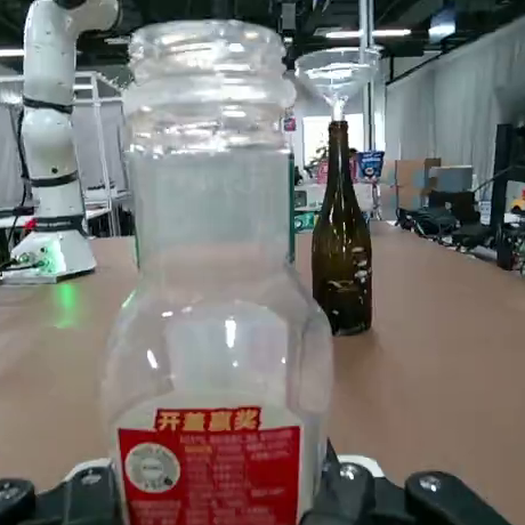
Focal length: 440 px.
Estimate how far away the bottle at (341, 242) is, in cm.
60.5
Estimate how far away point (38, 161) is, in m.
0.999
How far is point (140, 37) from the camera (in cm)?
10.2
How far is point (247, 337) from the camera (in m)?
0.101
